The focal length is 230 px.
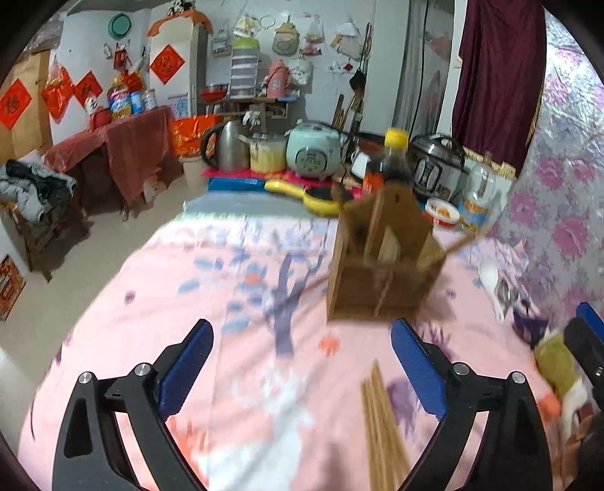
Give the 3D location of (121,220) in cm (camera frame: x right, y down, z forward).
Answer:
(-142.5, -29.1, 139.8)

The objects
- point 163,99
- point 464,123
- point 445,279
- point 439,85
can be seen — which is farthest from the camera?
point 163,99

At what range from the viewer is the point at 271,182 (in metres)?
0.719

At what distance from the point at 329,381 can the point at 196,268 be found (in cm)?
30.0

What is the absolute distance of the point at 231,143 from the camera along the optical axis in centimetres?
83.2

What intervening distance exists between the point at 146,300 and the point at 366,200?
14.60 inches

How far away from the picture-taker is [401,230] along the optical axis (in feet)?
1.015

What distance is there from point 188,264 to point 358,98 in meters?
2.191

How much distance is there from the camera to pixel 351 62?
1600 mm

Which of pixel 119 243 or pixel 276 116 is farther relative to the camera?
pixel 276 116

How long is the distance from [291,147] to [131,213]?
147.3cm

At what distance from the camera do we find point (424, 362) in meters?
0.075

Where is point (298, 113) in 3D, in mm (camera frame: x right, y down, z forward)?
(-48, -1439, 2020)

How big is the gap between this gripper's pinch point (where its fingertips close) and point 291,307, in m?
0.218

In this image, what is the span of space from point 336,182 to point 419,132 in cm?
123.4

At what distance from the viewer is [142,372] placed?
0.199 feet

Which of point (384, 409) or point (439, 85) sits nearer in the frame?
point (384, 409)

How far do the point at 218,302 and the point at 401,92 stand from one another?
2290 millimetres

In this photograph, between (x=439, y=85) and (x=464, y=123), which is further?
(x=439, y=85)

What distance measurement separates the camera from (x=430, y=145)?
0.751m

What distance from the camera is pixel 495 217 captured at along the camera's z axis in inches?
24.75

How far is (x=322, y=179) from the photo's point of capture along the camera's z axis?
87.1 cm

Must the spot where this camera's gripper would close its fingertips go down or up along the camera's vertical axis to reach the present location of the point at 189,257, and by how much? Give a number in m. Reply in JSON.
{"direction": "up", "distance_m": 0.033}

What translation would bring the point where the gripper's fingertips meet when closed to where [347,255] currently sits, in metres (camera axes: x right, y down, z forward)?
(0.053, -0.037, 0.142)

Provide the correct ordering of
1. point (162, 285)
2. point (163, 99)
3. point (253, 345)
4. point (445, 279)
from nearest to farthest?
point (253, 345)
point (162, 285)
point (445, 279)
point (163, 99)

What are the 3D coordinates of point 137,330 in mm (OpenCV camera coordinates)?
(-242, 108, 264)

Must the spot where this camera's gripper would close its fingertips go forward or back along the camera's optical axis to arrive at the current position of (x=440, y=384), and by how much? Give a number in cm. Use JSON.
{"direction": "back", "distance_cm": 7.0}
